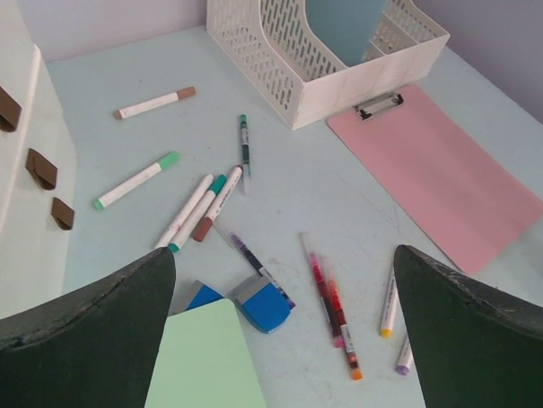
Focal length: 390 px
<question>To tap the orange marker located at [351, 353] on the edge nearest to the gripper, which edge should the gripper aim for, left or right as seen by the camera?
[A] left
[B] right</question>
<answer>[A]</answer>
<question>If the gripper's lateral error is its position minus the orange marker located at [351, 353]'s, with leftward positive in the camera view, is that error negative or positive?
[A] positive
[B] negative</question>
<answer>[A]</answer>
